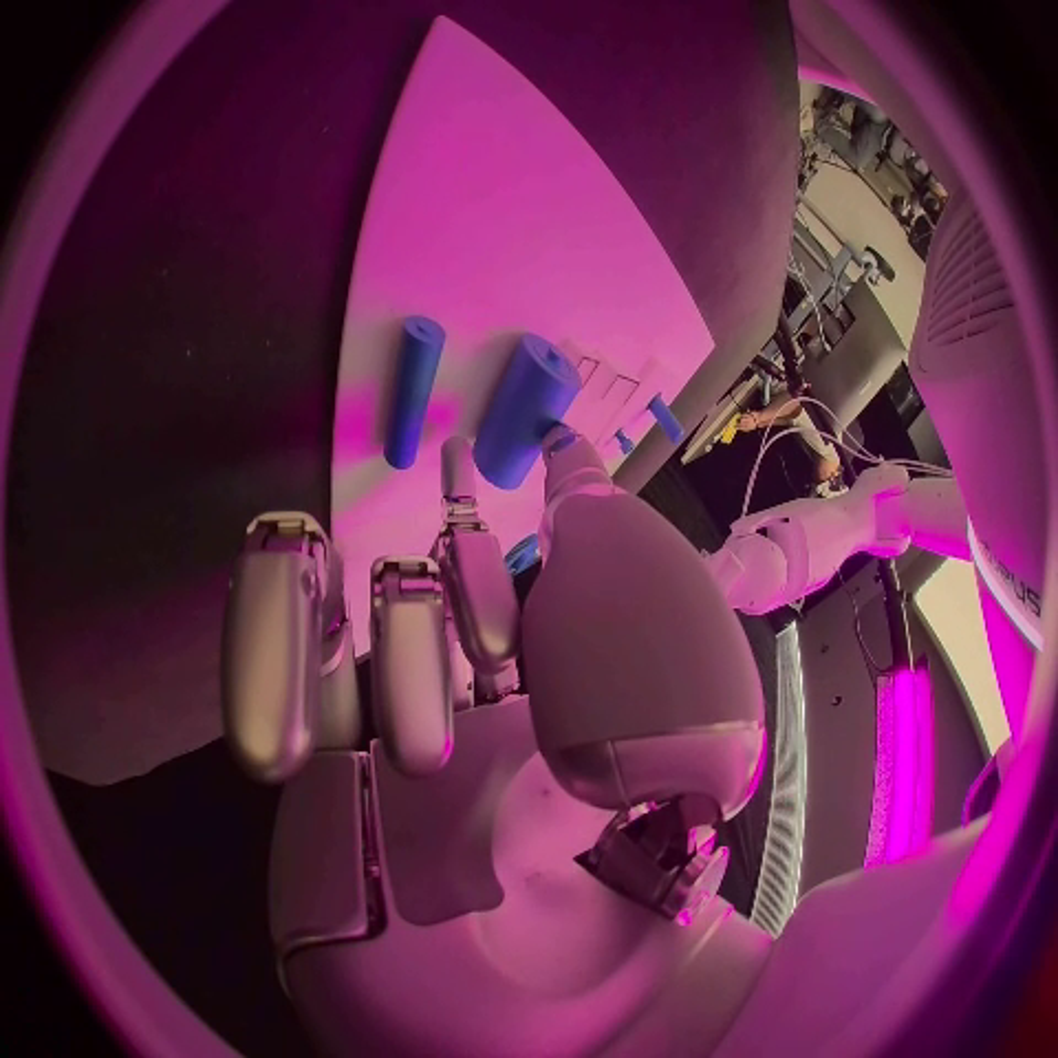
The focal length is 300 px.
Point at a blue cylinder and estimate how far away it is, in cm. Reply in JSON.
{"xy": [419, 340], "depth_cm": 8.0}
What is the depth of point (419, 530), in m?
0.189
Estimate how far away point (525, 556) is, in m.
0.382
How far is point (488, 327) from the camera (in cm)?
10.9
